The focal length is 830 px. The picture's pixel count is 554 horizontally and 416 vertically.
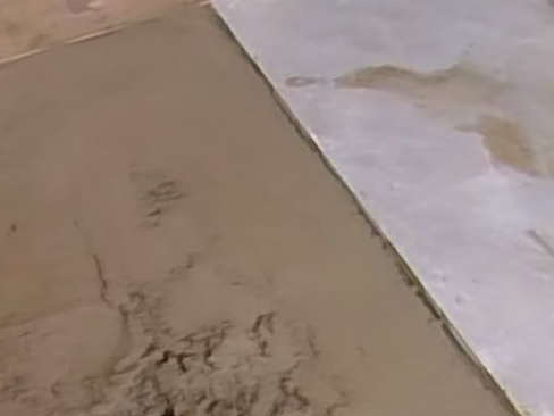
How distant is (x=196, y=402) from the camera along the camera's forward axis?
24.77 inches

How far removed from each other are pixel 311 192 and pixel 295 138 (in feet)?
0.20

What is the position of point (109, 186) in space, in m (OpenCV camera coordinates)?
(-0.150, -0.019, 0.724)

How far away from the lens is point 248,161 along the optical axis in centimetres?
77.6

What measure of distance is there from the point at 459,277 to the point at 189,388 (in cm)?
25.8

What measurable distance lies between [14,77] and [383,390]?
0.43 m

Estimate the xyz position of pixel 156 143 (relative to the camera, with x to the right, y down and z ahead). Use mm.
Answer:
(-113, -59, 757)

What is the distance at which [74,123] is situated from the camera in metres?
0.75

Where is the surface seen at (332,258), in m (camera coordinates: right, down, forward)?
(0.043, 0.044, 0.735)

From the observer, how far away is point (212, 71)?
0.82 metres

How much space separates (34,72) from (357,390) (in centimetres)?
41.1

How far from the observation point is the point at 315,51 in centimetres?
88.0

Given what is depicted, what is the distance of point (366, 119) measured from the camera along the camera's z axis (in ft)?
2.73

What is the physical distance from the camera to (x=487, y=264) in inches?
29.92

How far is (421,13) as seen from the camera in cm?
92.2

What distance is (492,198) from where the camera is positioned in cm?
80.6

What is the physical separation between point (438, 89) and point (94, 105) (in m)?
0.34
